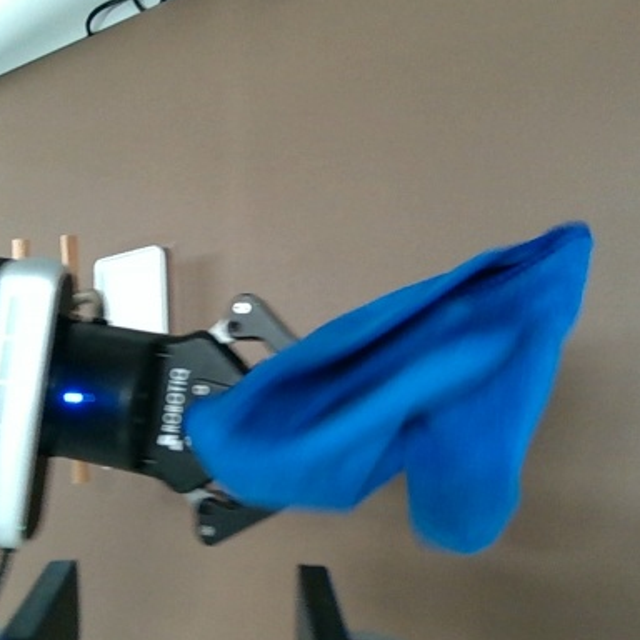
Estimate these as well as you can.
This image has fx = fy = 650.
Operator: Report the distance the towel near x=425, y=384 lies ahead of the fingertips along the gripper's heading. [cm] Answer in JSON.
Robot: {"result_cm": 2.0}
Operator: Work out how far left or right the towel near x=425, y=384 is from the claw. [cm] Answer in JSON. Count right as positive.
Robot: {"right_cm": 6.4}
